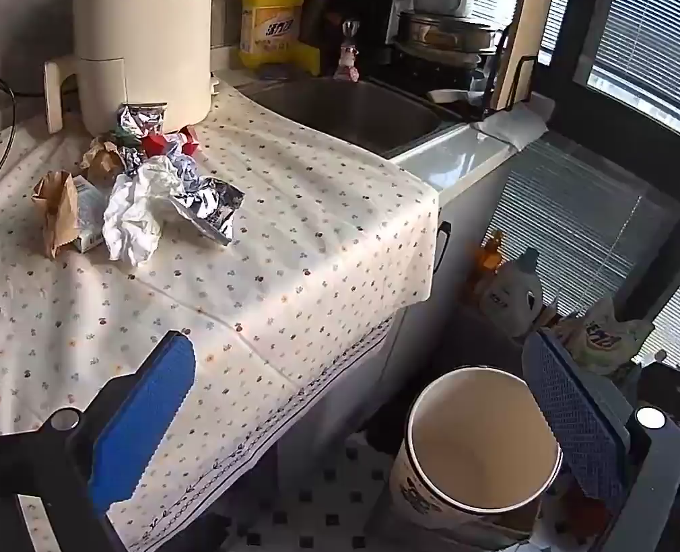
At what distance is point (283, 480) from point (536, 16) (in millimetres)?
1128

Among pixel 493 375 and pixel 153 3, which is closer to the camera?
pixel 153 3

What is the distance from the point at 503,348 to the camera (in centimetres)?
109.8

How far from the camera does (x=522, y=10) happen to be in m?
0.539

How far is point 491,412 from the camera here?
65.6 cm

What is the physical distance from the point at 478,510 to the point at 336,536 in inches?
27.85

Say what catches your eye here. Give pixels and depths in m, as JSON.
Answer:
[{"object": "sink", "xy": [357, 110], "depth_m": 0.843}, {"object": "yellow detergent jug", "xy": [273, 16], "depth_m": 0.723}, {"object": "flowered cloth", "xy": [236, 258], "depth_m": 0.397}]

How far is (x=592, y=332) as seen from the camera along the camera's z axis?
90.4 cm

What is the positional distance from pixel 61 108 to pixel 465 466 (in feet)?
2.985

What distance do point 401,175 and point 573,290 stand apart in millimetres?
747

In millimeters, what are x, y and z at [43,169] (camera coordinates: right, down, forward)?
(-419, -132, 458)

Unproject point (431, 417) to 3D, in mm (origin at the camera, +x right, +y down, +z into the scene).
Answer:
(155, 248, 678)

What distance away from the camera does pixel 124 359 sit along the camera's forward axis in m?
0.297

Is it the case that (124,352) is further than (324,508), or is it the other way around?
(324,508)

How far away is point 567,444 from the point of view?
8.6cm

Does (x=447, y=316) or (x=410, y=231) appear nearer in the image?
(x=410, y=231)

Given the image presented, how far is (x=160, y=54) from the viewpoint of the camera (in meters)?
0.453

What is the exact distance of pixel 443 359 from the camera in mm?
1292
